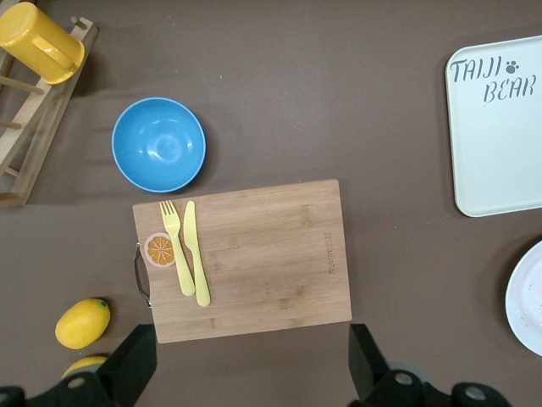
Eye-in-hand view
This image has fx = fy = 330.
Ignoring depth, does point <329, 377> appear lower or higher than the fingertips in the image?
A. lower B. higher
A. lower
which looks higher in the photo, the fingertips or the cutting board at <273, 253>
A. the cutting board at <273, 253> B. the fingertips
A. the cutting board at <273, 253>
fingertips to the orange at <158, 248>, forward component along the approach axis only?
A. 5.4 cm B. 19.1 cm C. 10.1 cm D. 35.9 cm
D. 35.9 cm
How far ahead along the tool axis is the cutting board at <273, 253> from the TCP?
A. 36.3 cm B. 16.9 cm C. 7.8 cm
A. 36.3 cm
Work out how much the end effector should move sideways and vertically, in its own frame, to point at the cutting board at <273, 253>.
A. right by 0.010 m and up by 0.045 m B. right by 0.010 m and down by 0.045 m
B. right by 0.010 m and down by 0.045 m
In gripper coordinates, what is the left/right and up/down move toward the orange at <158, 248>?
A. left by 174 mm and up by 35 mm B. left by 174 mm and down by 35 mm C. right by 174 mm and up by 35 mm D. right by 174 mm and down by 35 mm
B. left by 174 mm and down by 35 mm
